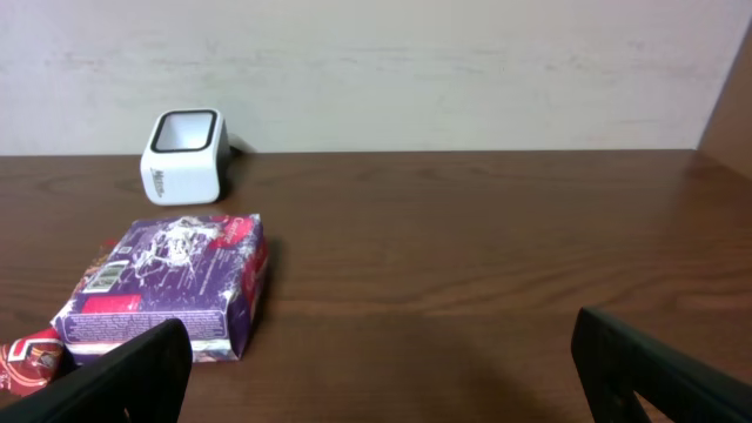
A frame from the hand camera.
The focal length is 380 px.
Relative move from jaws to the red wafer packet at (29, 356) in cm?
22.1cm left, 11.6cm down and 10.9cm forward, relative to the hand.
